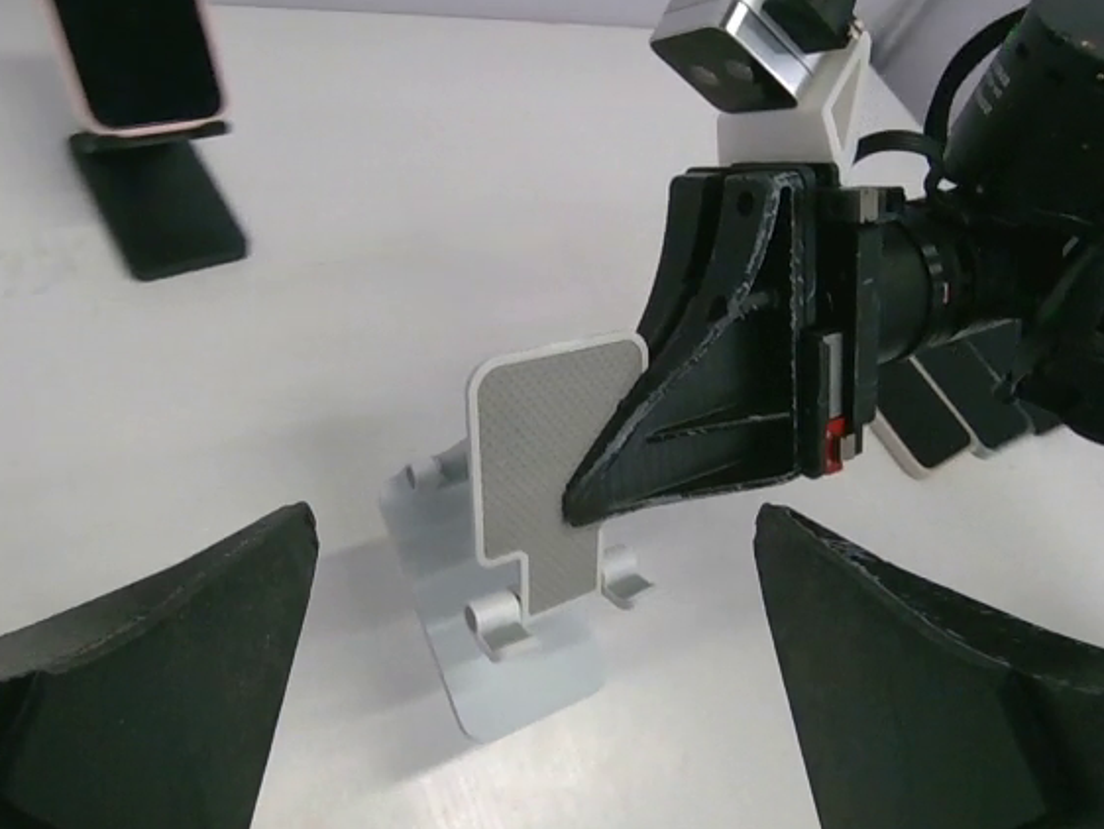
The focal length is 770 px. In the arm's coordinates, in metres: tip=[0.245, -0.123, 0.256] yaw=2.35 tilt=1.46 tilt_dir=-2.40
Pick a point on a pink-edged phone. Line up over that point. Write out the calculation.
Pink-edged phone: pixel (126, 8)
Where the gripper would land: (367, 748)
Gap right in the image ≈ -0.172 m
Gap up in the image ≈ 0.314 m
Image right, in the arm's axes = (cos(yaw), sin(yaw)) = (cos(2.35), sin(2.35)) = (-0.703, 0.711)
Image up, in the arm's axes = (-sin(yaw), cos(yaw)) = (-0.711, -0.703)
Move = gap right * image right + gap up * image up = -0.172 * (-0.703, 0.711) + 0.314 * (-0.711, -0.703) = (-0.102, -0.343) m
Target = tip + move = (0.245, -0.123) + (-0.102, -0.343) = (0.143, -0.466) m
Distance to move = sqrt((-0.102)^2 + (-0.343)^2) = 0.358 m
Lined up to begin with (within 0.02 m)? 0.358 >= 0.02, so no
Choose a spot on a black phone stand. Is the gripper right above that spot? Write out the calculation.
Black phone stand: pixel (169, 219)
Where the gripper would land: (367, 748)
Gap right in the image ≈ -0.151 m
Gap up in the image ≈ 0.283 m
Image right, in the arm's axes = (cos(yaw), sin(yaw)) = (cos(2.35), sin(2.35)) = (-0.703, 0.711)
Image up, in the arm's axes = (-sin(yaw), cos(yaw)) = (-0.711, -0.703)
Move = gap right * image right + gap up * image up = -0.151 * (-0.703, 0.711) + 0.283 * (-0.711, -0.703) = (-0.095, -0.306) m
Target = tip + move = (0.245, -0.123) + (-0.095, -0.306) = (0.150, -0.429) m
Distance to move = sqrt((-0.095)^2 + (-0.306)^2) = 0.320 m
Lined up (within 0.02 m)? 0.320 >= 0.02, so no
